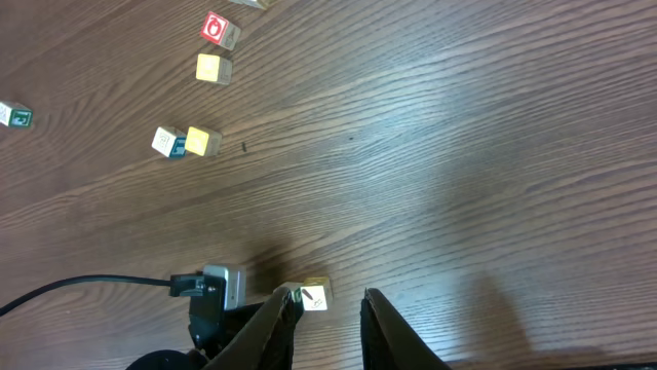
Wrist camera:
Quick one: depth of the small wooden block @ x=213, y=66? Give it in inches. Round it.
Approx. 16 in.

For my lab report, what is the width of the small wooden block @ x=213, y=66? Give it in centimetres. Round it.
Approx. 4 cm.

